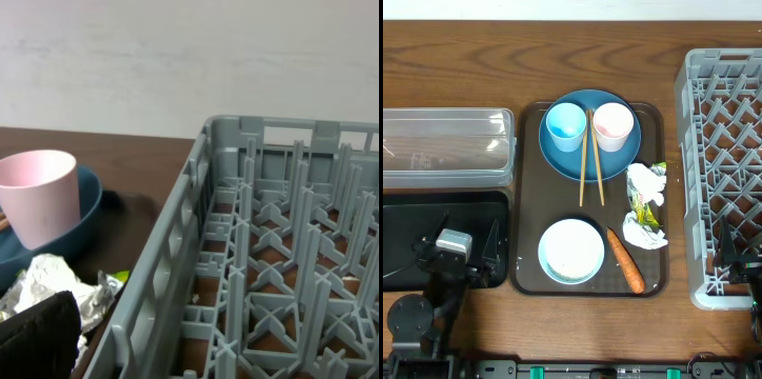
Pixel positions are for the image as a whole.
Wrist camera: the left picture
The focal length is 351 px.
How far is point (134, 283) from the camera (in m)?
0.19
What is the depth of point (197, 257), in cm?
33.2
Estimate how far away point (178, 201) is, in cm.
26.4
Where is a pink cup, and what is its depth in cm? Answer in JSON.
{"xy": [33, 194], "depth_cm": 29.7}
